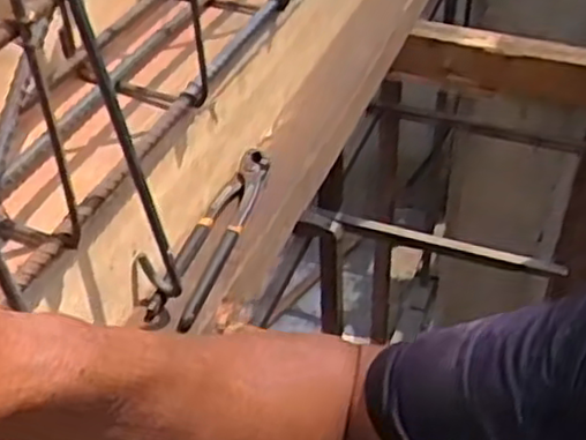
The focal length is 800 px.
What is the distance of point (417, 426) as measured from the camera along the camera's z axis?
36.5 cm

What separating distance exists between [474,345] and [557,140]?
8.040 ft

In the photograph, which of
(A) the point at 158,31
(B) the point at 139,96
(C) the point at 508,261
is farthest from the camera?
(C) the point at 508,261

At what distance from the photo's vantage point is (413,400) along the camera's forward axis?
0.38 m

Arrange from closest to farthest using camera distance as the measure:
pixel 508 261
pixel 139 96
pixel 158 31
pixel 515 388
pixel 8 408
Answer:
pixel 8 408
pixel 515 388
pixel 139 96
pixel 158 31
pixel 508 261

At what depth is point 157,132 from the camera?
613 millimetres

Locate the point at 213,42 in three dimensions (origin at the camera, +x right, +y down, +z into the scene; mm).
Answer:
(-75, -169, 766)

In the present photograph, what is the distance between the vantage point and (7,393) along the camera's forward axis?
0.25 meters

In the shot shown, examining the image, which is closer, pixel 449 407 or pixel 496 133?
pixel 449 407

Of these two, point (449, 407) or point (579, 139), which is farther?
point (579, 139)

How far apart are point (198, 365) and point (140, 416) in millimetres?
39

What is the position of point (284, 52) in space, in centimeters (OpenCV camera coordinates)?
(-0.9, -18.2, 87.6)

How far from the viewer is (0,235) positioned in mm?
558

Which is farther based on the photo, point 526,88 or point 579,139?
point 579,139

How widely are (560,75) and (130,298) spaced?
28.03 inches

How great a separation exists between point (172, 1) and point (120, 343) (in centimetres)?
59.2

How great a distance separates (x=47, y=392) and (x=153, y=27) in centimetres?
58.2

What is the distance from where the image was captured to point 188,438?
33.7cm

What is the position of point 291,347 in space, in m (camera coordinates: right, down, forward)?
(-0.001, 0.065, 0.411)

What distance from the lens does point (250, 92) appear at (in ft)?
2.58

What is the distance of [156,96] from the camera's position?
0.69 m

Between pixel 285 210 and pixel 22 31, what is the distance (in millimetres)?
392

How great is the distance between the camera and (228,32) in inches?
30.95
